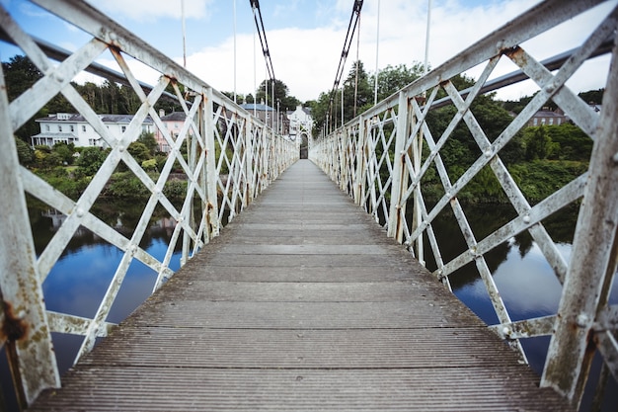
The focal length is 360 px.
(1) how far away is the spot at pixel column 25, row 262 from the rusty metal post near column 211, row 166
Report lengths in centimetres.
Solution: 129.9
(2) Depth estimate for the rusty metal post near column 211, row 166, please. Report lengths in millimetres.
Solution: 2773
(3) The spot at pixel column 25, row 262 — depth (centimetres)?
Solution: 192.2
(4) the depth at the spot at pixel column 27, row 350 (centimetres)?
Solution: 194.2
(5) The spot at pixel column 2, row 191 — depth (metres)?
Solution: 1.897
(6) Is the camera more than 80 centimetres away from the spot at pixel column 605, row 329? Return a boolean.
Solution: true
